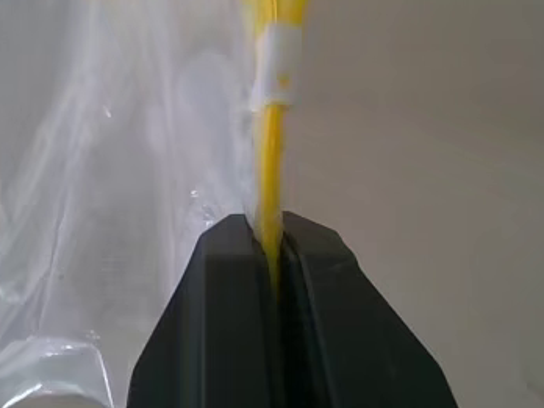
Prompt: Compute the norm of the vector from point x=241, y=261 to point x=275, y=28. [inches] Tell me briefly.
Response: Straight-line distance, point x=241, y=261 to point x=275, y=28: 1.2 inches.

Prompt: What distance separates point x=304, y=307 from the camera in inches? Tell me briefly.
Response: The picture puts point x=304, y=307 at a depth of 2.8 inches.

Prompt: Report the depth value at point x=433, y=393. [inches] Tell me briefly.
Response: In camera coordinates, point x=433, y=393 has a depth of 2.6 inches.

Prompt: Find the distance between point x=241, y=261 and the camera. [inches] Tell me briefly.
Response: In camera coordinates, point x=241, y=261 has a depth of 3.0 inches.

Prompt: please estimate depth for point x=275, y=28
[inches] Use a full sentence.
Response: In this image, the depth of point x=275, y=28 is roughly 3.2 inches.

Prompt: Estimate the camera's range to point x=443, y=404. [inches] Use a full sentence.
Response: From the look of it, point x=443, y=404 is 2.5 inches from the camera.

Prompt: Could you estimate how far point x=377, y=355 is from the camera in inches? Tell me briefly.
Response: In camera coordinates, point x=377, y=355 has a depth of 2.6 inches.

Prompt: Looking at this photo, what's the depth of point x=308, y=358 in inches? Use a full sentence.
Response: From the viewpoint of this photo, point x=308, y=358 is 2.6 inches away.

